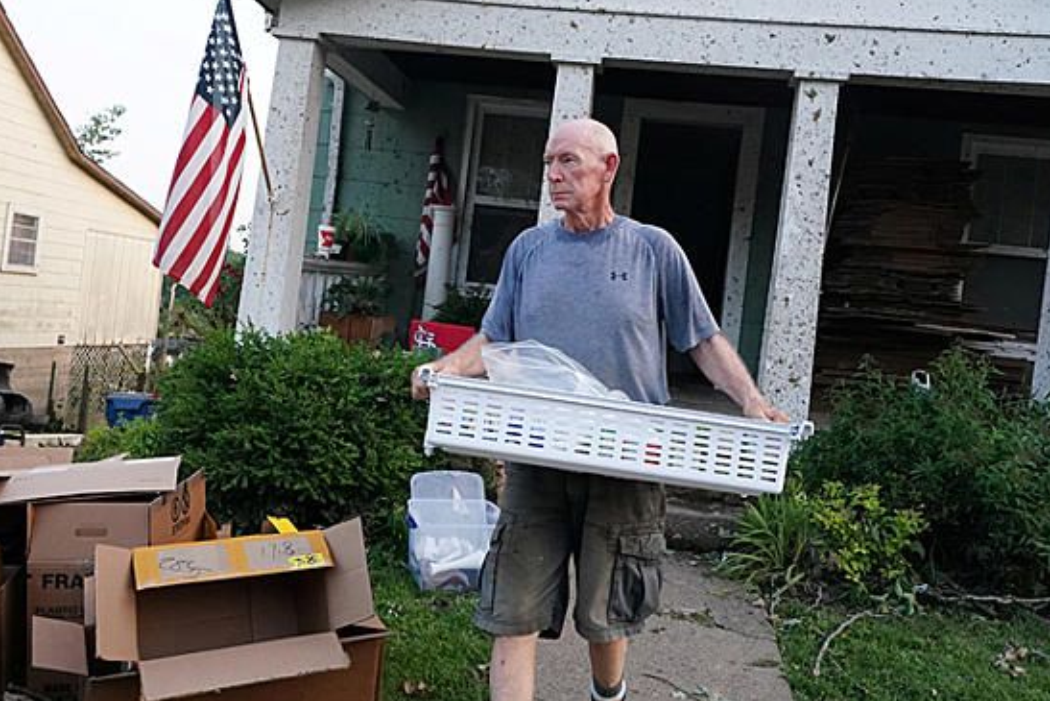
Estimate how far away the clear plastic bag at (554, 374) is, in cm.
240.4
